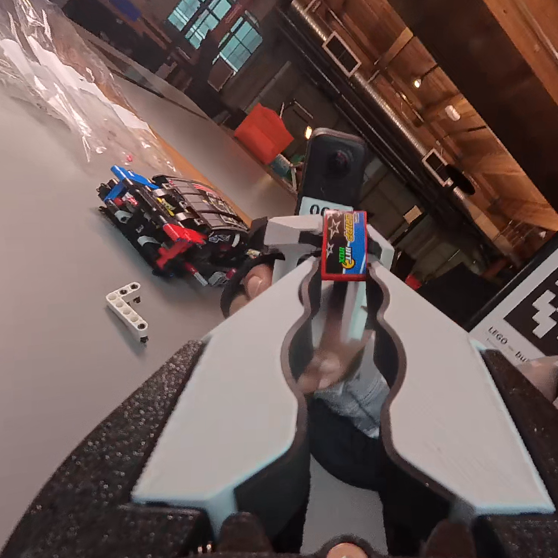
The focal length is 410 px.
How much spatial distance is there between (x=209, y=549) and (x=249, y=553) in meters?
0.011

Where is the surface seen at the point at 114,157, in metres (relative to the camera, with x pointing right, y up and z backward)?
(-0.180, 0.135, -0.516)

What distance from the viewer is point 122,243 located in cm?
39.3

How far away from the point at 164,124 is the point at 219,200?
1.513 ft

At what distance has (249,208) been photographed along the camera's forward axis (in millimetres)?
798

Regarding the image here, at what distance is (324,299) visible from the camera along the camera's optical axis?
19.3 centimetres

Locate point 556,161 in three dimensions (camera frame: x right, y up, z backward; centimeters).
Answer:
(277.3, 116.3, -372.8)

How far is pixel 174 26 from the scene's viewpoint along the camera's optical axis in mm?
4810

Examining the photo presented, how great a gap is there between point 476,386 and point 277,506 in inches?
1.78

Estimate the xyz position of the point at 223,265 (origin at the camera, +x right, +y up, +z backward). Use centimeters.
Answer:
(-5.9, 1.3, -49.6)

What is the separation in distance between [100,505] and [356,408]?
33.2 centimetres

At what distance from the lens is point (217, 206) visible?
44.5 cm

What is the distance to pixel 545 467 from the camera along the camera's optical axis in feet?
0.196

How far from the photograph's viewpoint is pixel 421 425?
71 mm

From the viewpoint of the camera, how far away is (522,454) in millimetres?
62

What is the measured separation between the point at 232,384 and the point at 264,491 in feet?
0.080

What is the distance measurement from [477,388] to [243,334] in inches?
2.16

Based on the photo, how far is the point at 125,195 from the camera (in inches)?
16.00
